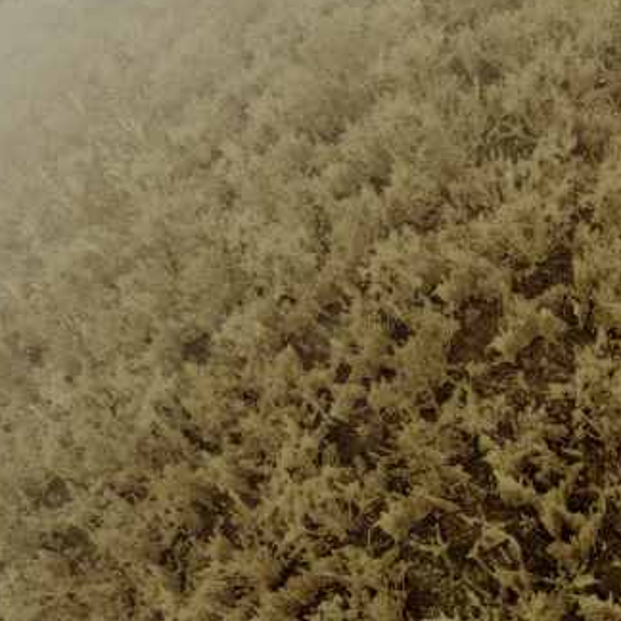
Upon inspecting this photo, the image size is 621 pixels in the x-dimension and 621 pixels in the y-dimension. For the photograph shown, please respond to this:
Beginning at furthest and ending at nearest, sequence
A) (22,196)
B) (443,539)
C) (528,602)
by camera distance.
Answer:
(22,196)
(443,539)
(528,602)

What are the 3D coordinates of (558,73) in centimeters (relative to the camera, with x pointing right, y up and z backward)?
(175, 165, -465)

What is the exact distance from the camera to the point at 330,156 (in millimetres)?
6132

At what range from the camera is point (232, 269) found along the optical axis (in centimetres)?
595

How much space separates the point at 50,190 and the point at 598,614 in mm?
7020

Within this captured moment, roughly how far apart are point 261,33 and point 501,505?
6.34 m

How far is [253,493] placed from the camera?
434 centimetres

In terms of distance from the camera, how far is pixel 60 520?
496cm

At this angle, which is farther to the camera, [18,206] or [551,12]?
[18,206]

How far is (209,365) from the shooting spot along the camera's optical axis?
16.6 ft

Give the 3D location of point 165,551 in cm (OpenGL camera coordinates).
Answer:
(-112, -187, -451)

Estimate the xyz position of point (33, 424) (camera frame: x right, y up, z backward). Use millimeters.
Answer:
(-2838, -1185, -6065)

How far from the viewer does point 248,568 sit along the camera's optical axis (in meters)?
3.67

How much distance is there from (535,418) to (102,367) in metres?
3.73

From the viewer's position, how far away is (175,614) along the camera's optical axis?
3.59 meters

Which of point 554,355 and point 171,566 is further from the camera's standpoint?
point 171,566

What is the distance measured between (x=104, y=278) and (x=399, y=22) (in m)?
4.04

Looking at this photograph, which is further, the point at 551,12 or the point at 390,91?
the point at 390,91

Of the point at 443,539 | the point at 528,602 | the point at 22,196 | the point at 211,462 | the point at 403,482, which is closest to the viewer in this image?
the point at 528,602

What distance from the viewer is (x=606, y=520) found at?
332cm

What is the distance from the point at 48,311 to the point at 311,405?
3.49 metres

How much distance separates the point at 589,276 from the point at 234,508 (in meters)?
2.91

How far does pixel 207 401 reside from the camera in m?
4.36
